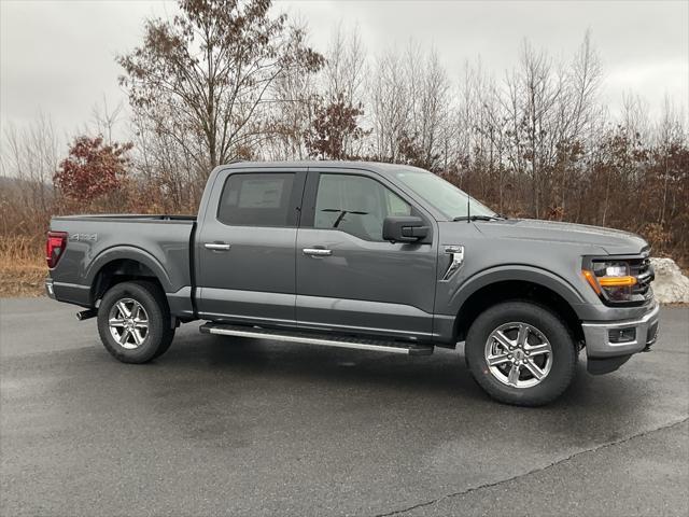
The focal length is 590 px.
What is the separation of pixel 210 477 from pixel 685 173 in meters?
14.5

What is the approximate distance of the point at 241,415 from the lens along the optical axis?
14.9 ft

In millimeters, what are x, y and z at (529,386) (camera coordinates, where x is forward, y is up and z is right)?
(4660, -1006, 1455)

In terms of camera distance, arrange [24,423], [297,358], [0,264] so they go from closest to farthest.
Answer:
[24,423]
[297,358]
[0,264]

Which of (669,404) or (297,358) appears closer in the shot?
(669,404)

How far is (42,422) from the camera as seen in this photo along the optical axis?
4.43 m

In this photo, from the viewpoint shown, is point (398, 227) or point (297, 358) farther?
point (297, 358)

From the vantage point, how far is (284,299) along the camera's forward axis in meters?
5.35

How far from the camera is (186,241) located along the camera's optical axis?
5.72 m

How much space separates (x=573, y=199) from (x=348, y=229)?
38.7 feet

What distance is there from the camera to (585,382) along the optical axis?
5402 mm

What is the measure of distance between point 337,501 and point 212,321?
302cm

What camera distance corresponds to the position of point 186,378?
18.3 ft

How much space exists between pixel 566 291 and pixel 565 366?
23.0 inches

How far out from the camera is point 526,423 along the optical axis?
433 cm

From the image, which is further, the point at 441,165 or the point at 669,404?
the point at 441,165

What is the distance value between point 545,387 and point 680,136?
1349cm

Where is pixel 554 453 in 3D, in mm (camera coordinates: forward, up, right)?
(3787, -1252, 1348)

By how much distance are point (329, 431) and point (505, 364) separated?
1.55 m

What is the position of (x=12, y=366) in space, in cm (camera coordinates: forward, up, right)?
(603, -110, -339)

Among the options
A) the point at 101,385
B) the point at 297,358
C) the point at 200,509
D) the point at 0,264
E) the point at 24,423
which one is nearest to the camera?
the point at 200,509

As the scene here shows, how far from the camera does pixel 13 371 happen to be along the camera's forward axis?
588 centimetres

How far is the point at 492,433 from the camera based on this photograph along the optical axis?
4.16 m
